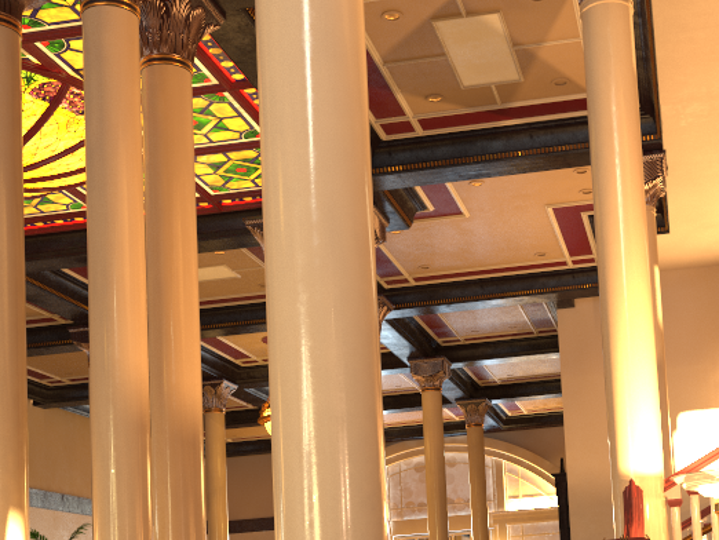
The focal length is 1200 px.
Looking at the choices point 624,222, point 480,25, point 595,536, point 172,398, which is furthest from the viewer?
point 595,536

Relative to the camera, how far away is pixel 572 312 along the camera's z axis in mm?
18040

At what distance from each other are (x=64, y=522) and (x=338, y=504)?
838 inches

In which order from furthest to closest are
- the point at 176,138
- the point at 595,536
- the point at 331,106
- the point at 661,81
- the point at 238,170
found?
the point at 595,536 → the point at 238,170 → the point at 661,81 → the point at 176,138 → the point at 331,106

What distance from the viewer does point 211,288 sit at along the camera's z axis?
693 inches

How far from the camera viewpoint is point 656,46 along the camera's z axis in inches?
439

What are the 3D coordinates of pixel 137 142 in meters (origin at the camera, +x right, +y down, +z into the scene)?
(-1.41, -0.77, 8.30)

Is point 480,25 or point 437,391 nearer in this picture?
point 480,25

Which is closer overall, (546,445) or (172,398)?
(172,398)

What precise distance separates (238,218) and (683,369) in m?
7.00

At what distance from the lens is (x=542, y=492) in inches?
1115

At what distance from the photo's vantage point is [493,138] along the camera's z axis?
12548mm

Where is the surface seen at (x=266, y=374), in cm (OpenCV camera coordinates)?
(-166, 189, 2220)

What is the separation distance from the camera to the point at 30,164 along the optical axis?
11.9 meters

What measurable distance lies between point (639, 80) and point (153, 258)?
16.7 feet

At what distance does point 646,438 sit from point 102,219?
3.72 m

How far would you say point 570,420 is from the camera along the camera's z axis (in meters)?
17.6

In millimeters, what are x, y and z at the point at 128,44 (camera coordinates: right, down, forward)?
(-1462, -1388, 8451)

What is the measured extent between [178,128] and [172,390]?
1.88 meters

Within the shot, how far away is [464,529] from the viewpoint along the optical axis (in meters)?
28.6

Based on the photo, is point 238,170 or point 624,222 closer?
point 624,222

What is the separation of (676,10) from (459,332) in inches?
414

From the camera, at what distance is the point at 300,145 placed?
3.94 m
